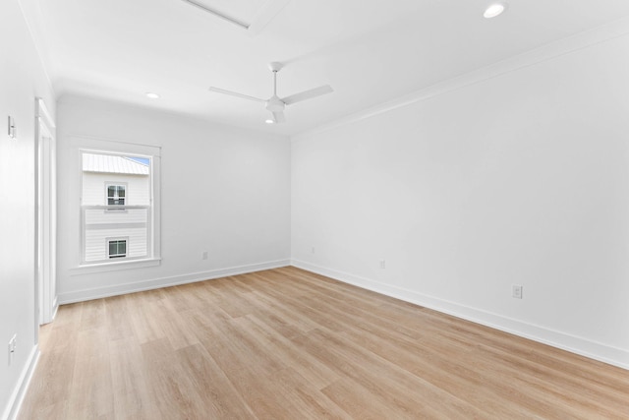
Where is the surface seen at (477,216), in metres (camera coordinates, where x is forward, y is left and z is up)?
(3.12, -1.85, -0.08)

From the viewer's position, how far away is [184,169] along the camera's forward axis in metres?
4.66

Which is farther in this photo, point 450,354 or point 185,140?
point 185,140

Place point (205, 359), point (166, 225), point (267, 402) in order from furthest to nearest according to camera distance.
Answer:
point (166, 225) → point (205, 359) → point (267, 402)

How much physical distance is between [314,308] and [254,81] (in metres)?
2.89

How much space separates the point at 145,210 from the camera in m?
4.44

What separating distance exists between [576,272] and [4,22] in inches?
180

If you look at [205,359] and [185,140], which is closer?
[205,359]

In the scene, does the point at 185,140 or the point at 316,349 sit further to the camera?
the point at 185,140

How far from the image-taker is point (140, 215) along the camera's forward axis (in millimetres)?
4391

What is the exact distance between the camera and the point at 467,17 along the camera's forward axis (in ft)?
7.16

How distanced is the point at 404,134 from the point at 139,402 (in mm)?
3929

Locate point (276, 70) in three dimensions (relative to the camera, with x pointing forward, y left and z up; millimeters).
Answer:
(2949, 407, 1499)

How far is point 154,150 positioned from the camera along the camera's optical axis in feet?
14.4

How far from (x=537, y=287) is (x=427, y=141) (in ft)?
6.61

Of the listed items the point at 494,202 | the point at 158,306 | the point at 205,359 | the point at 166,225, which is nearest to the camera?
the point at 205,359

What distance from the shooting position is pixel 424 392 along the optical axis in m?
1.94

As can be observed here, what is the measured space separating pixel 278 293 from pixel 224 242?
5.38 feet

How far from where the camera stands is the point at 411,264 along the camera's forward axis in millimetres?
3766

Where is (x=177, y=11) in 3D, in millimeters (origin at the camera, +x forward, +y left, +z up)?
(2088, 1043, 1510)

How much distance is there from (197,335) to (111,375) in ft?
2.48

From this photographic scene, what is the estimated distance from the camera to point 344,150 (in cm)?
474

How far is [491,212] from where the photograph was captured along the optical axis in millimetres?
3006
